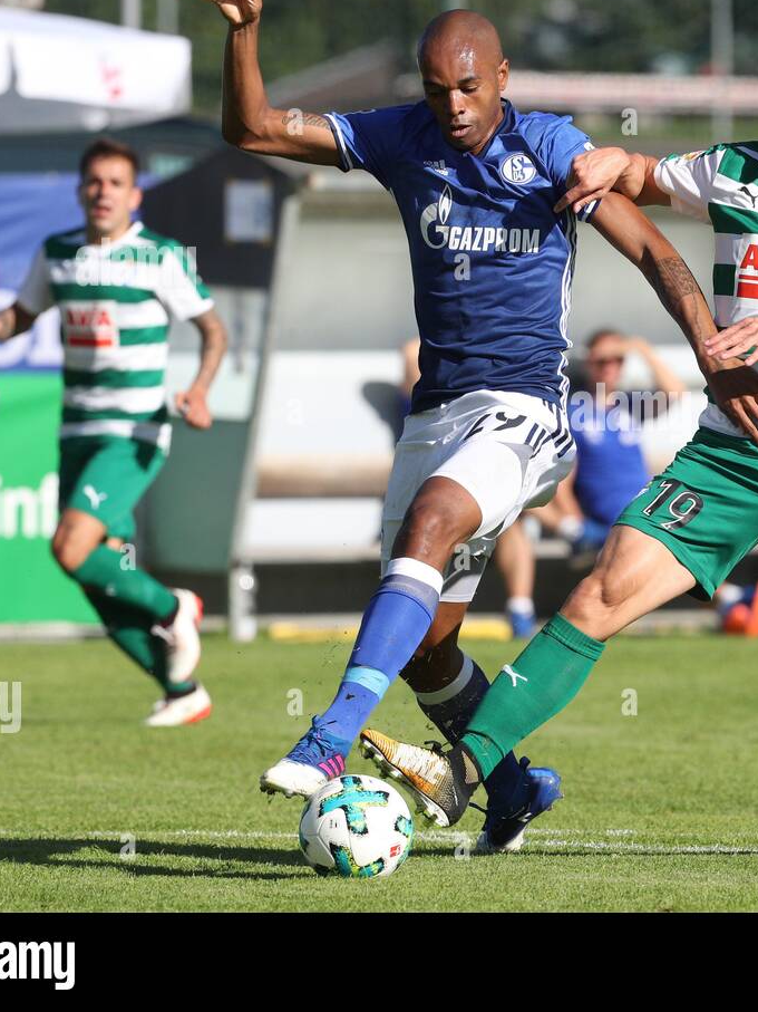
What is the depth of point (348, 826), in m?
6.359
